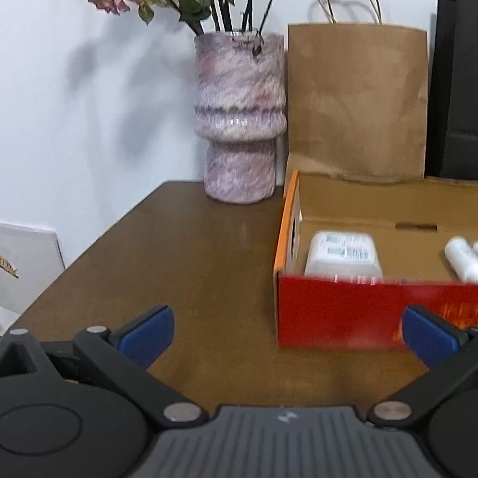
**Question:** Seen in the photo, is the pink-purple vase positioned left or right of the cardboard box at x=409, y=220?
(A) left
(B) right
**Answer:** A

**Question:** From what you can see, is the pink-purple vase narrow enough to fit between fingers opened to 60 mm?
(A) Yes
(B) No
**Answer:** B

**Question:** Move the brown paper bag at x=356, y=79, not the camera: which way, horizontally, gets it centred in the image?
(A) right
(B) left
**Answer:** B

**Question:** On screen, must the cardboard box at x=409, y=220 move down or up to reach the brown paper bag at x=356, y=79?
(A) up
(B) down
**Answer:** A

